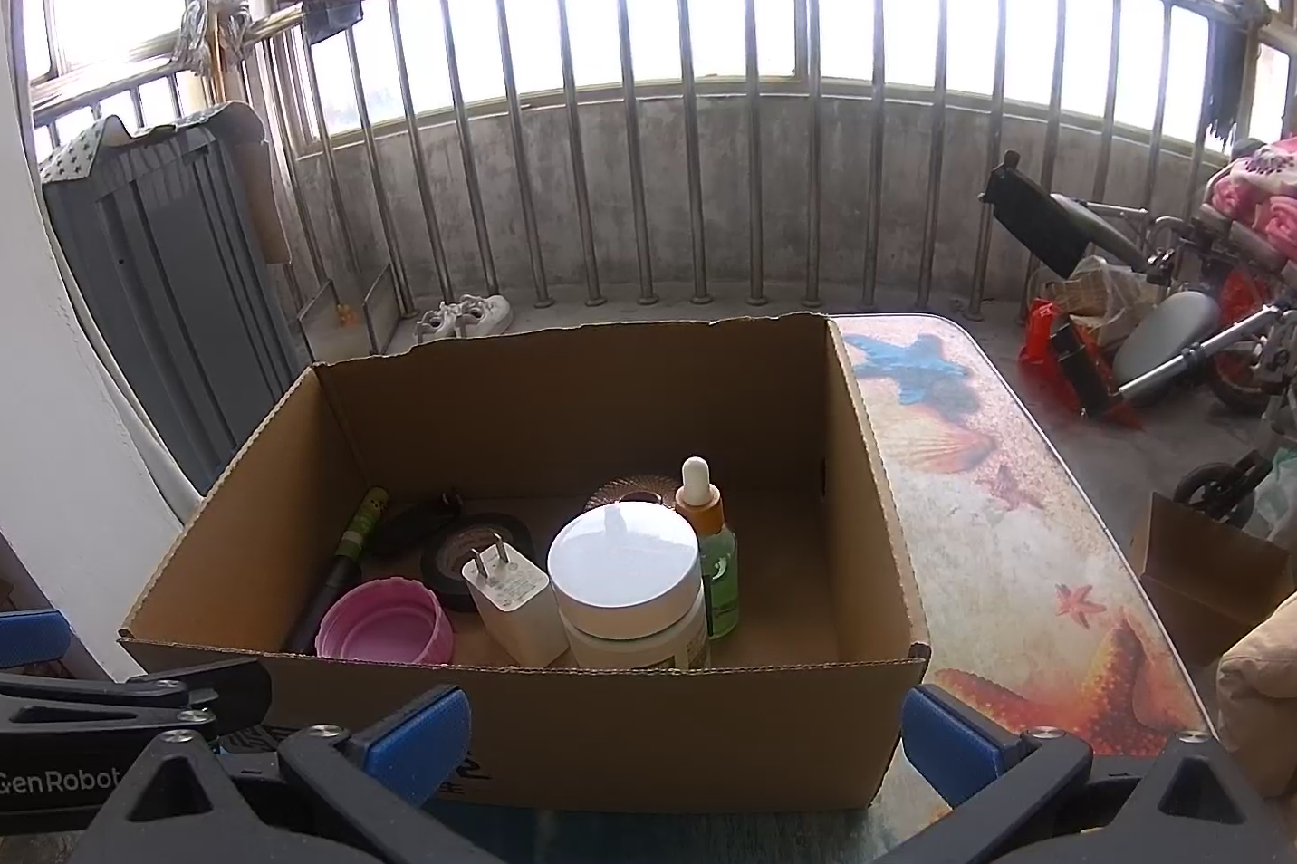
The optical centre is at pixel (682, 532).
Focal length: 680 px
Q: Output the position of the starfish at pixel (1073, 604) relative to the camera: x, y, z in inches, axes x forward, y left, z up.
A: (12.5, -8.0, -1.5)
Q: Give the white lid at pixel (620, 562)'s coordinates in the camera frame, in inches, with axes x forward, y left, z up.
A: (8.8, 0.9, -0.4)
